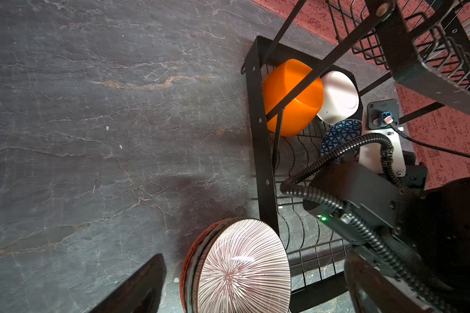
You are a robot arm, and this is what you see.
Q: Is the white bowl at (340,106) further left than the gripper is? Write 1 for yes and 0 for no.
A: 0
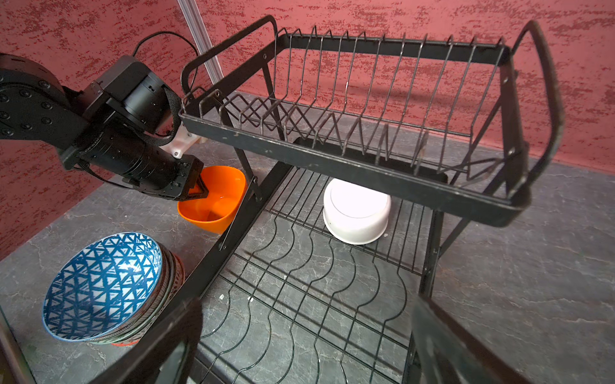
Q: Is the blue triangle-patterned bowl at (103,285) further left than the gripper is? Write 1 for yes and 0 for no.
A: 1
